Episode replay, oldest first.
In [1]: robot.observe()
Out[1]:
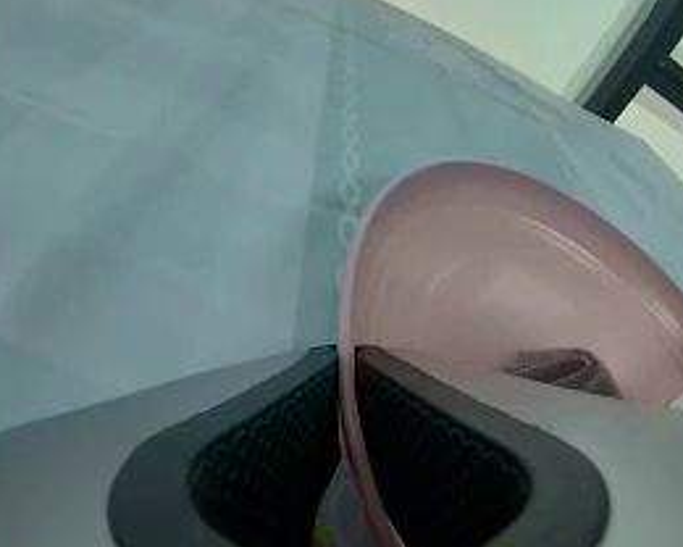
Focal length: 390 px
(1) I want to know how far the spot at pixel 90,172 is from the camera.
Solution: 13.6 cm.
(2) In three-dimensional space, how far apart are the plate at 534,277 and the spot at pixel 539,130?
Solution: 29.1 cm.
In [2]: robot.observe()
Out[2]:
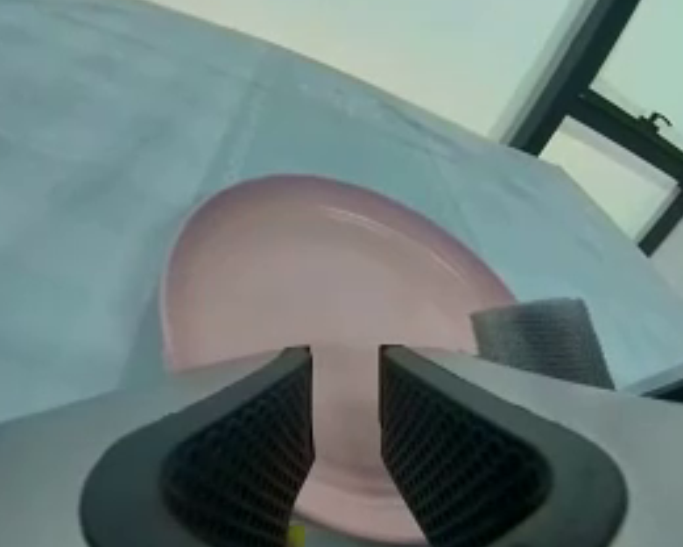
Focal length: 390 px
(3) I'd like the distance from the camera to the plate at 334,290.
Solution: 28.2 cm.
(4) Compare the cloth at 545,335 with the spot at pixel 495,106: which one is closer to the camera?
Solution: The cloth at 545,335.
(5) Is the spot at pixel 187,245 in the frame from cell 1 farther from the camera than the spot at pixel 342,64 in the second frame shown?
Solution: No.
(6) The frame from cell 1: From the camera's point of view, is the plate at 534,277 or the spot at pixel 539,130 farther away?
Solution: The spot at pixel 539,130.
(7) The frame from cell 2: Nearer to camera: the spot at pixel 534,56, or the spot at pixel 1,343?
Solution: The spot at pixel 1,343.
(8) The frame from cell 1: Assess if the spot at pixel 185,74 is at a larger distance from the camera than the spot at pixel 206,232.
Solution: Yes.
